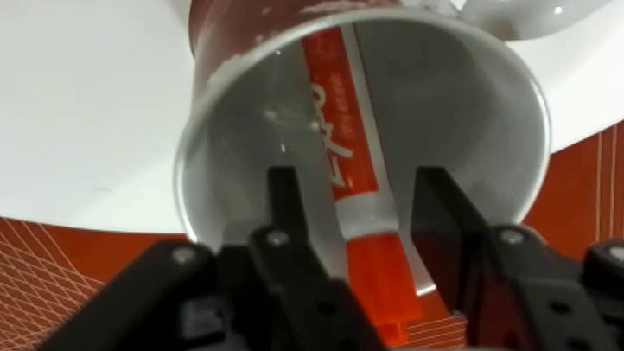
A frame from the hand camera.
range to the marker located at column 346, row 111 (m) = 0.185
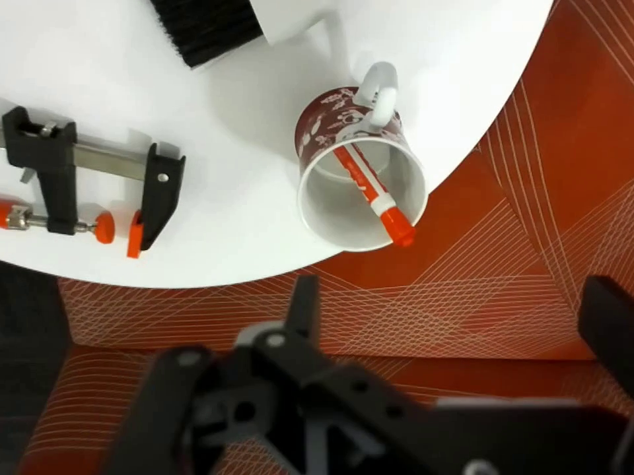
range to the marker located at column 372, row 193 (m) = 0.352
